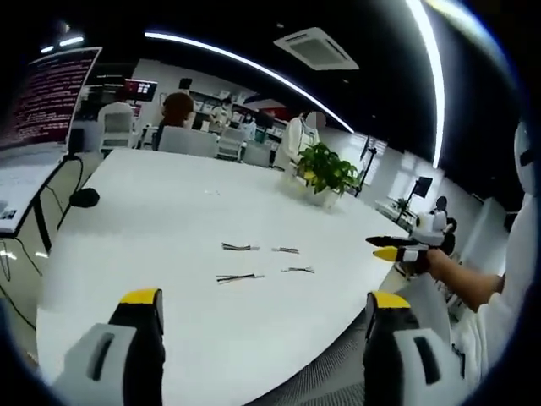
What's nearer the camera in this picture, the white table at 169,220 or the potted plant at 325,169? Reply in plain English.
The white table sits closer.
From where this photo was taken, how far away is the point at 349,219? Reply in plain English.
It's roughly 38.2 inches from the lens.
Tell me the distance between the camera and the point at 221,127. Reply in plain English.
Close to 155.2 inches.
Which would the camera see as farther away: the point at 200,243 or the point at 281,252? Reply in plain English.
Farther: the point at 281,252
What is the depth value of the point at 300,259? Reply in plain English.
Maybe 17.7 inches.
